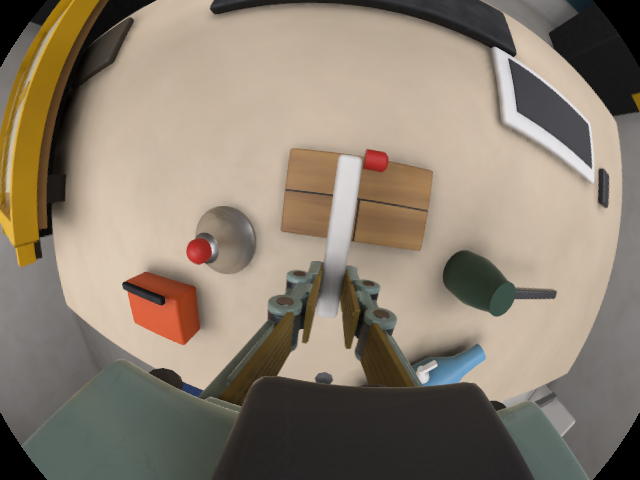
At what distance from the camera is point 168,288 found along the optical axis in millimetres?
285

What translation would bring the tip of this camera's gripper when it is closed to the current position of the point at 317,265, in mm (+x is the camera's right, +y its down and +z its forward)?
(-13, -20, 4)

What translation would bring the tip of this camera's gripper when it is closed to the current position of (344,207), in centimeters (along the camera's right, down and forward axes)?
(1.1, -7.3, -0.9)

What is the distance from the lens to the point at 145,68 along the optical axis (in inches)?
9.74

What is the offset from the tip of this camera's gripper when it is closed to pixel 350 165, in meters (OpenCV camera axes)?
(0.016, -0.110, -0.016)

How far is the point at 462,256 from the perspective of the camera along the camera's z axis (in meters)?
0.26

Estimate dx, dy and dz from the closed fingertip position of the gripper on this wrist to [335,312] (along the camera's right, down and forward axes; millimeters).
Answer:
(5, 28, 10)

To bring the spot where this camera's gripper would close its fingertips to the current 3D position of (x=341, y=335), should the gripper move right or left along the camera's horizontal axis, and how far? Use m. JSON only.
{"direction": "right", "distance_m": 0.023}

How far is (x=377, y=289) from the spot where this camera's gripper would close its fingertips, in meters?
0.05

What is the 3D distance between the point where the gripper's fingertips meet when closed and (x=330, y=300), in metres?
0.02

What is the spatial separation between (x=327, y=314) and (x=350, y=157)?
0.15 m

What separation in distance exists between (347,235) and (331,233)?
0.01 meters

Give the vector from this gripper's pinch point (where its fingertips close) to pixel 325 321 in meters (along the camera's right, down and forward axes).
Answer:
(-0.003, 0.079, 0.114)

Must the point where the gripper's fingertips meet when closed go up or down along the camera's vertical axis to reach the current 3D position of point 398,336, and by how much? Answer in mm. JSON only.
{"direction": "down", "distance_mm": 111}

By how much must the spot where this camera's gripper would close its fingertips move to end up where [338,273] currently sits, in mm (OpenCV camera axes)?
(6, -13, 2)

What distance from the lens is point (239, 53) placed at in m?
0.24

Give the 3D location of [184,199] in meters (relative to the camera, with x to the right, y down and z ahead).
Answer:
(-0.212, -0.063, 0.293)

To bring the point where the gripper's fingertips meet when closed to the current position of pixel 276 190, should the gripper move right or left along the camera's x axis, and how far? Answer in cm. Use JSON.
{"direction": "left", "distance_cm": 6.9}

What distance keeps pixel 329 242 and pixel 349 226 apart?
0.076 feet

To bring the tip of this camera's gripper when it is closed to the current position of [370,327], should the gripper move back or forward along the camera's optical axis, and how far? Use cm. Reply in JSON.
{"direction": "back", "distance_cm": 8.4}
